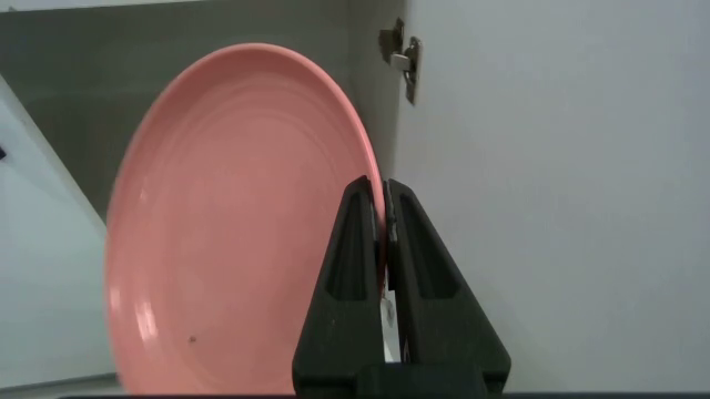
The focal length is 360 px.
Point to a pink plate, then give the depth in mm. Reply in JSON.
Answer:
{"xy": [234, 211], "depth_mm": 166}

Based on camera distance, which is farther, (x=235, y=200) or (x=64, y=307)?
(x=64, y=307)

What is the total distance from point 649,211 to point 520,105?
9.2 cm

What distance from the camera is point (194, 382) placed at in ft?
0.54

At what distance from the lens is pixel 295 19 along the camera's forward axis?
77.1 centimetres

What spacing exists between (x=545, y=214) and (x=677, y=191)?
0.07m

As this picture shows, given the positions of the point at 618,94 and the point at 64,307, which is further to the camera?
the point at 64,307

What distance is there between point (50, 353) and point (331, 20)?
803 mm

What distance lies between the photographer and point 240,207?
0.17m

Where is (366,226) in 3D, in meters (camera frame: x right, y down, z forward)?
(0.003, 0.007, 0.096)

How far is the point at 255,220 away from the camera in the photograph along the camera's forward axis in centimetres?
16.2

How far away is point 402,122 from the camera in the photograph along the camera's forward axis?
41.8cm

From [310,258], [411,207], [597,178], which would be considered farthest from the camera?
[597,178]

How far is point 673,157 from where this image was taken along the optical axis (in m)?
0.15

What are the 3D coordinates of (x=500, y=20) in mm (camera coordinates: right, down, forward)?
(91, -112, 225)

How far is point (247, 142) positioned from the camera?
0.16 metres

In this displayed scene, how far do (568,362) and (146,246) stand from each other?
255 mm

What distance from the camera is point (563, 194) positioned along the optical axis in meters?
0.20
